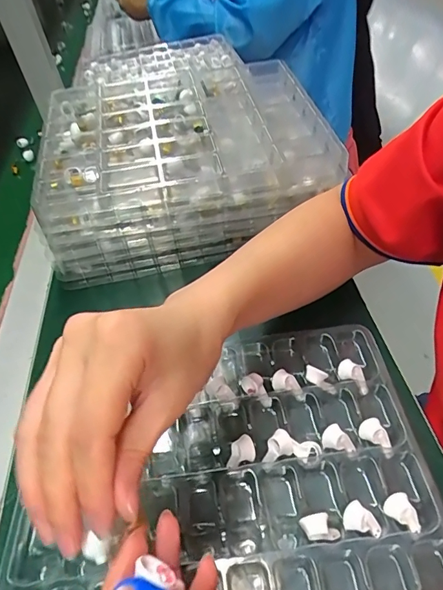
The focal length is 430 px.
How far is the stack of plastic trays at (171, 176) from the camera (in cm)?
51.3
